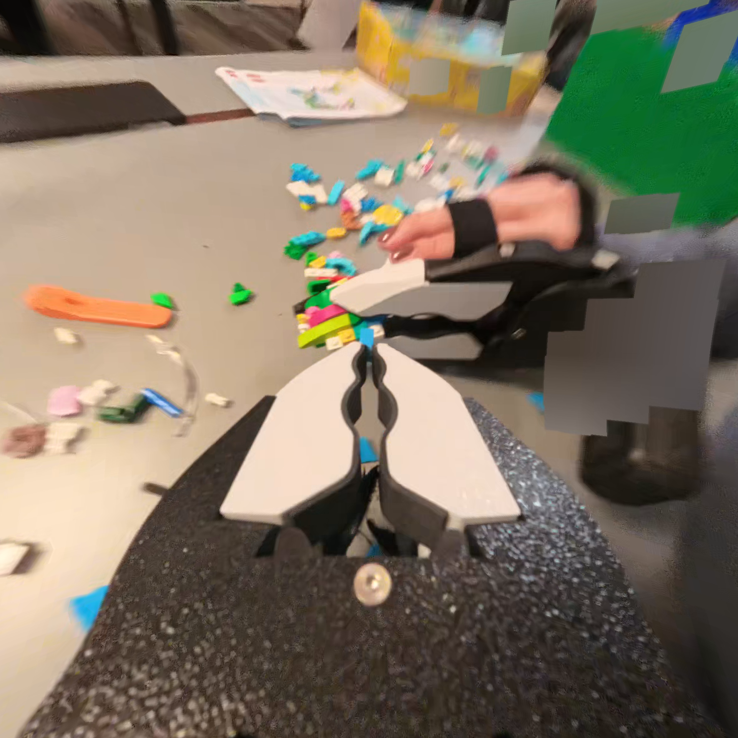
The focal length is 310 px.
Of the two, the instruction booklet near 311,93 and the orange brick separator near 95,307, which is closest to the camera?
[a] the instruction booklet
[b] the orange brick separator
[b] the orange brick separator

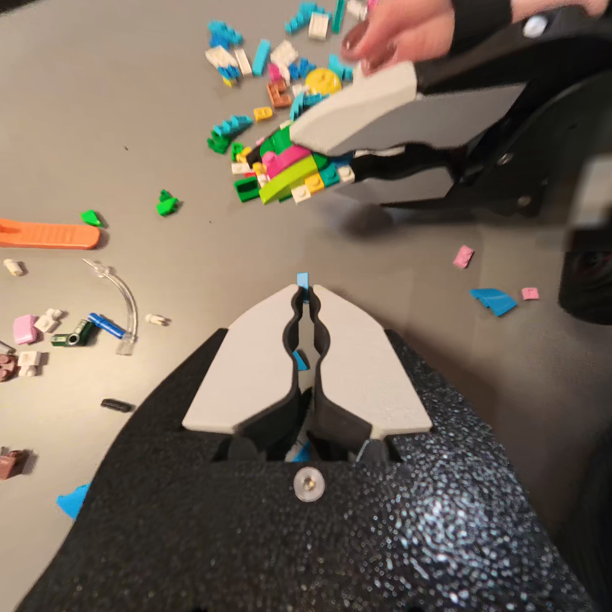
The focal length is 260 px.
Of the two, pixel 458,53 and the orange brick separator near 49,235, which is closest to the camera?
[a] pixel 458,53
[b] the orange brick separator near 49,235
[a] pixel 458,53

